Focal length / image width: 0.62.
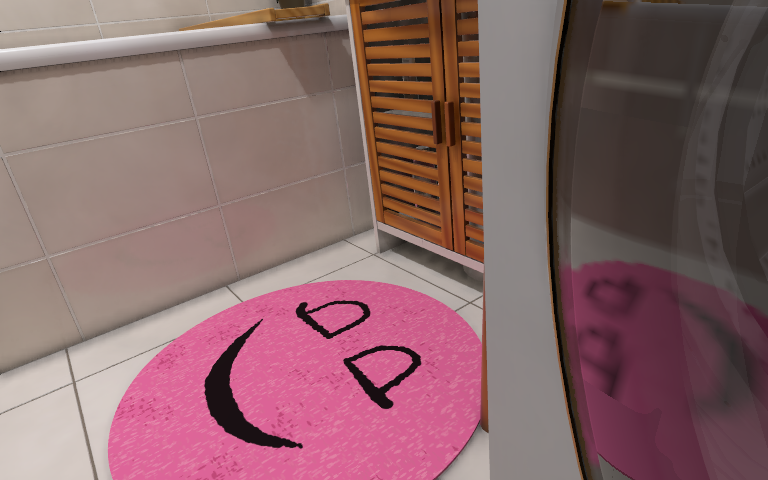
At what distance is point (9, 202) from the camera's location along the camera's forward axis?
0.867 metres

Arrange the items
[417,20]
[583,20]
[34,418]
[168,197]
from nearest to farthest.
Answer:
[583,20]
[34,418]
[168,197]
[417,20]

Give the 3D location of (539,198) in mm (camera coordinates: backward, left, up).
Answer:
(-307, -100, 27)

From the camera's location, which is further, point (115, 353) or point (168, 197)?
point (168, 197)

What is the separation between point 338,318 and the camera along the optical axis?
972mm

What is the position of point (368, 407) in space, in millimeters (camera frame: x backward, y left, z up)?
(-736, 24, -257)

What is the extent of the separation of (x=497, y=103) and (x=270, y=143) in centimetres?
90.6

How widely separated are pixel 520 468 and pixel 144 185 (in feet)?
2.951

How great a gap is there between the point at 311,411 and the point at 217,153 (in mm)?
619

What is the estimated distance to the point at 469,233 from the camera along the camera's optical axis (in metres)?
0.939

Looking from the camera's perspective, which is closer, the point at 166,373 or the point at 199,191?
the point at 166,373

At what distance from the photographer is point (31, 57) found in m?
0.826

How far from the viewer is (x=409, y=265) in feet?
3.809

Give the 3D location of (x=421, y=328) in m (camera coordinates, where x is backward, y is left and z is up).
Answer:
(-0.909, -0.071, -0.168)

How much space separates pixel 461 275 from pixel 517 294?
74.2 centimetres

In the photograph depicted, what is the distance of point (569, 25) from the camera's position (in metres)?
0.191

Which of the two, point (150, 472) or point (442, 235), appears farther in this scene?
point (442, 235)

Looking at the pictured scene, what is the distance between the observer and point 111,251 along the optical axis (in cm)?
99.1

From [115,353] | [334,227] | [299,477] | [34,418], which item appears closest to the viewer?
[299,477]

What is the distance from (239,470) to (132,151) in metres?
0.659

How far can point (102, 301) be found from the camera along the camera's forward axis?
39.61 inches

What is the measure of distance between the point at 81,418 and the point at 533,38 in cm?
88.5

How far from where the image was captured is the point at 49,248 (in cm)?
92.4
